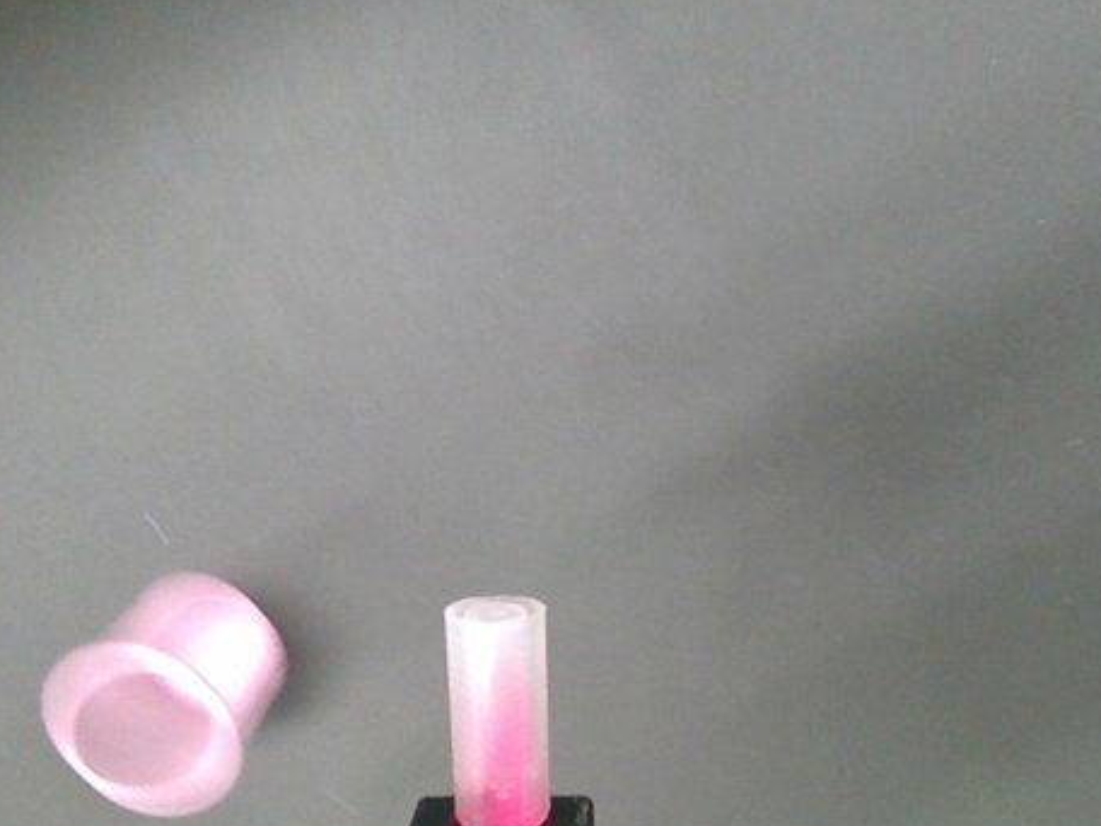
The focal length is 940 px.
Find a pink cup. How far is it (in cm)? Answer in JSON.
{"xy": [153, 708], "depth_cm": 51.2}
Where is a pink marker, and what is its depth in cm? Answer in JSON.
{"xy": [496, 636], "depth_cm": 14.6}
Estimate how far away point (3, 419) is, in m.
0.513
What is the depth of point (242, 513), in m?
0.531
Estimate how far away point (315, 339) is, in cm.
49.8
